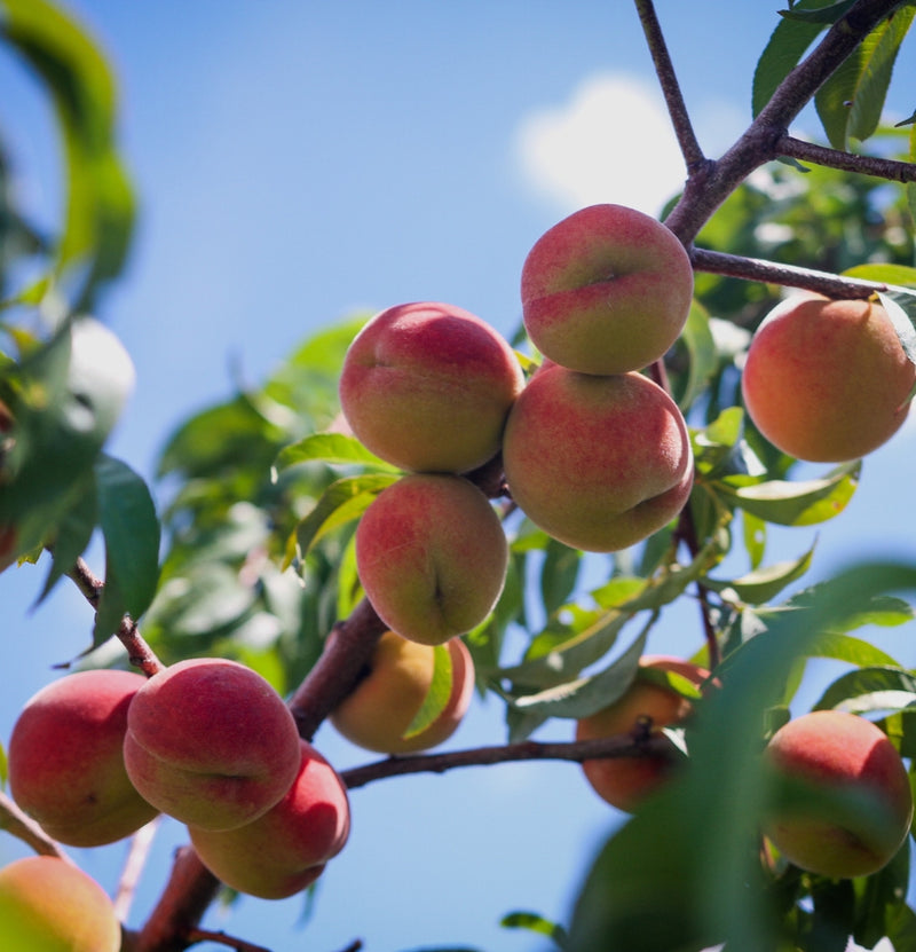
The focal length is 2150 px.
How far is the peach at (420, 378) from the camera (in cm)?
76.5
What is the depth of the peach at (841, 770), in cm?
73.9
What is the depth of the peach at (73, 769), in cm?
72.9
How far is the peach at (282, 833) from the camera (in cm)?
73.8
